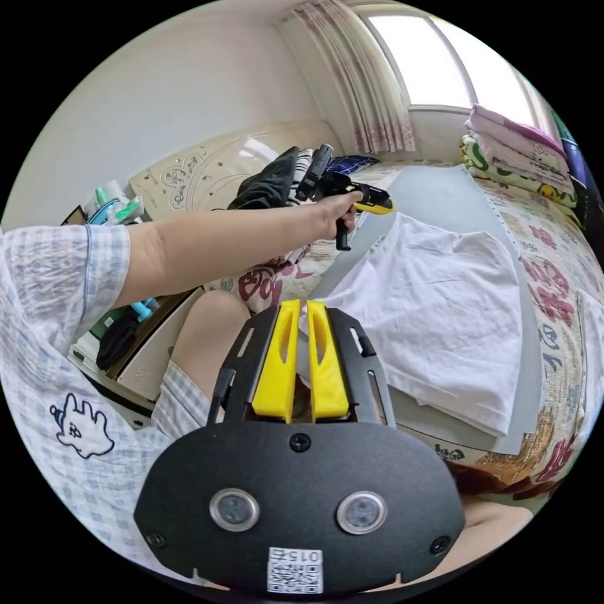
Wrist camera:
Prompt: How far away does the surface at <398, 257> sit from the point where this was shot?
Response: Around 398mm.

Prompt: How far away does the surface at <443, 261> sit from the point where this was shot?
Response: Around 338mm.

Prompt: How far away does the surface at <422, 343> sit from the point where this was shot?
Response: Around 265mm.

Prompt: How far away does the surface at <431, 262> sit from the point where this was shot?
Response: Around 352mm.

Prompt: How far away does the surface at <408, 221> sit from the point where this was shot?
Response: Around 478mm.

